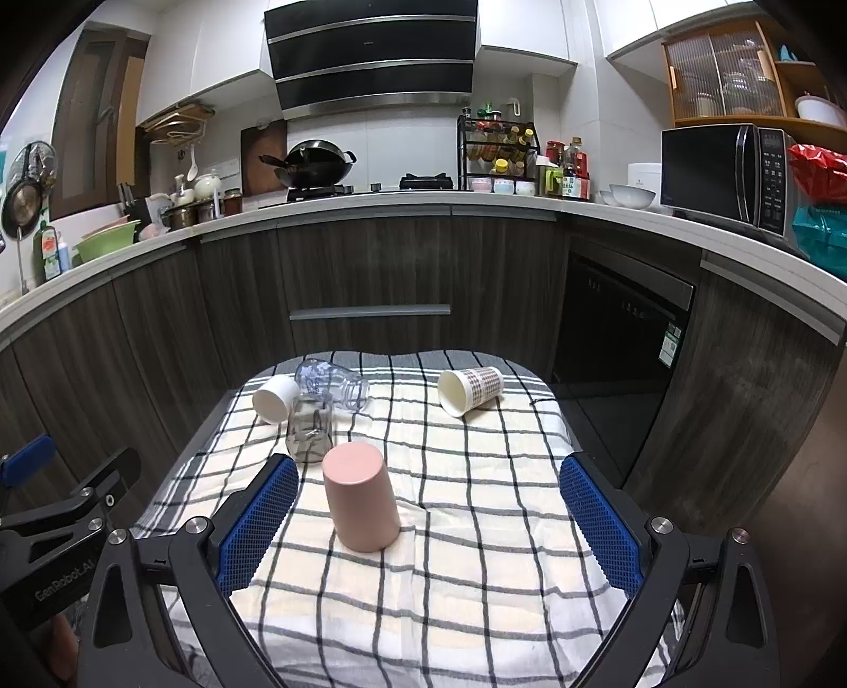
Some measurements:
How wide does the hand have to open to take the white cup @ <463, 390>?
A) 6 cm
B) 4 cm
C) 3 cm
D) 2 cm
A)
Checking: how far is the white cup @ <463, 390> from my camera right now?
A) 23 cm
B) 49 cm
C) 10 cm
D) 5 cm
B)
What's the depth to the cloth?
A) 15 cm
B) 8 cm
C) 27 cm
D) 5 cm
C)
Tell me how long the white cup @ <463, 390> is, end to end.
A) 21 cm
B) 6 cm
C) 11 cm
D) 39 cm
C)
